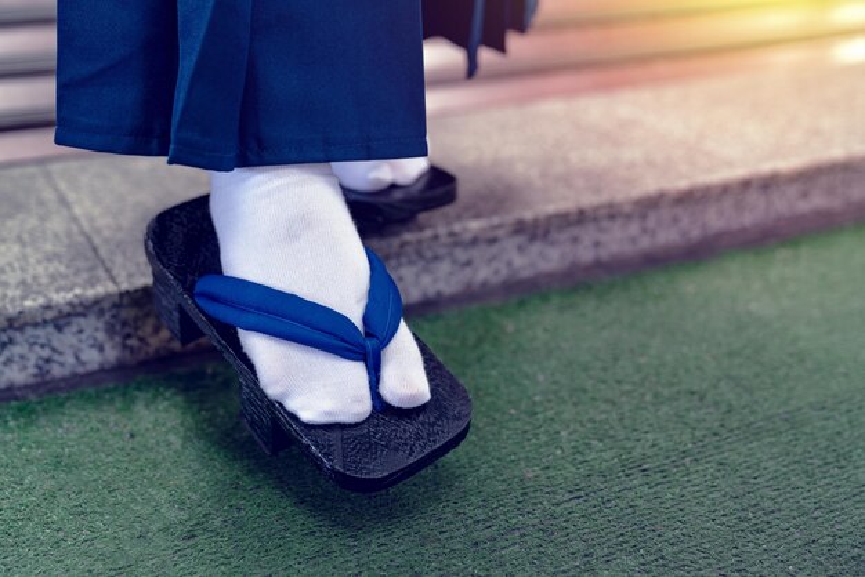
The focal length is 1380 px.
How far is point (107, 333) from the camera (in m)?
1.017
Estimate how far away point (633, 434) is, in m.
0.989
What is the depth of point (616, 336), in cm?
111.6
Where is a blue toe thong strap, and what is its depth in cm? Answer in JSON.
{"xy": [310, 318], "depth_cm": 86.0}
